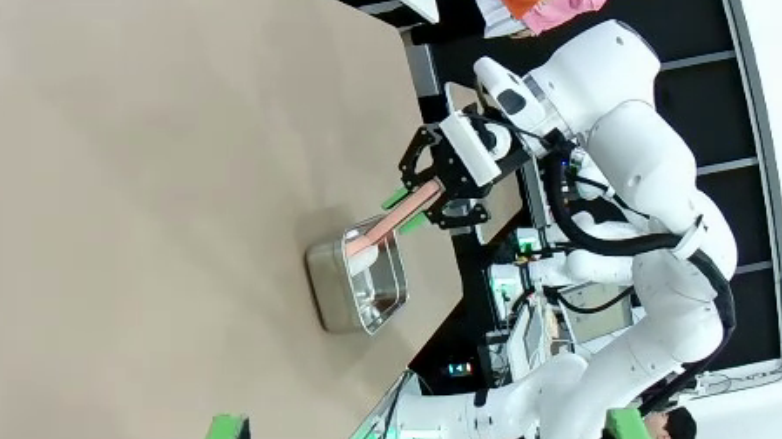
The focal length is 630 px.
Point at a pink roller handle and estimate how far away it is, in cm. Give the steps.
Pixel: (415, 202)
Edge pixels: (345, 255), (440, 183)
Apparent span = √((440 − 345)² + (255 − 183)²) = 119 px
Physical span ≈ 13.7 cm
Distance from the camera = focal length × physical span ÷ apparent span = 630 × 13.7 ÷ 119 = 72.5 cm
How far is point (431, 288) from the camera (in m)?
1.15
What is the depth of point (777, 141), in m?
4.08
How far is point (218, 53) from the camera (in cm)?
62.2
